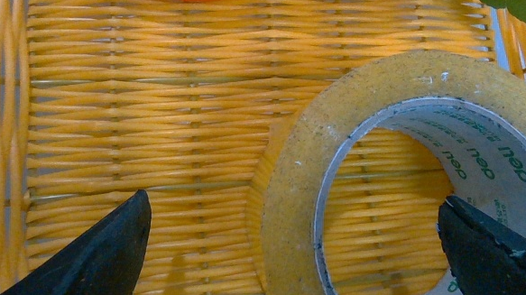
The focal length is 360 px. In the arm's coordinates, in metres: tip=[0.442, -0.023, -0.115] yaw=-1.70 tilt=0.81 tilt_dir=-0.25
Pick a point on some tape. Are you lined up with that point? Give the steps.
Tape: at (480, 120)
Spot straight below the gripper: (289, 205)
Gap right in the picture ≈ 0.061 m
Gap up in the picture ≈ 0.028 m
Picture right, in the arm's axes = (cos(yaw), sin(yaw)) = (cos(-1.70), sin(-1.70)) = (-0.129, -0.992)
Picture up, in the arm's axes = (-sin(yaw), cos(yaw)) = (0.992, -0.129)
Move = gap right × picture right + gap up × picture up = 0.061 × (-0.129, -0.992) + 0.028 × (0.992, -0.129) = (0.020, -0.064) m
Target = tip + move = (0.442, -0.023) + (0.020, -0.064) = (0.462, -0.087) m
Distance to move = √(0.020² + (-0.064)²) = 0.067 m
Lined up (within 0.02 m)? 0.067 ≥ 0.02, so no
